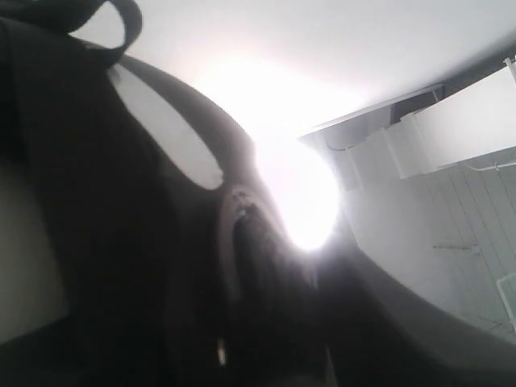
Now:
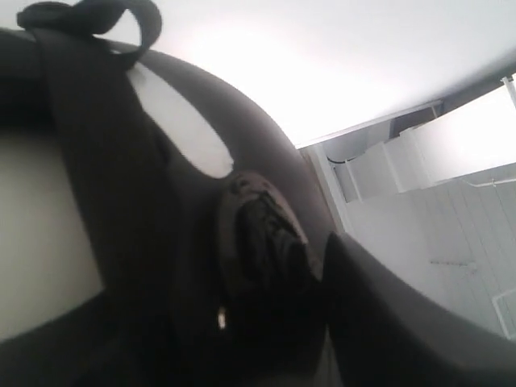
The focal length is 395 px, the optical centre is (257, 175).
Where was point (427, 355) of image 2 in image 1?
on the gripper
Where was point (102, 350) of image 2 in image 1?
on the gripper
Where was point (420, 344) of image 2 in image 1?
on the gripper
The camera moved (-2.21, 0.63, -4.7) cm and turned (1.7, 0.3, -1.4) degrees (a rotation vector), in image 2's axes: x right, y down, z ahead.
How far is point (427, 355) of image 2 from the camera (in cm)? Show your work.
Match in image 1: it moves with the camera, so can't triangulate
Depth by eye: about 5.9 cm
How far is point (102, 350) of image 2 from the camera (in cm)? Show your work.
Match in image 1: it moves with the camera, so can't triangulate
Depth by eye: about 5.8 cm
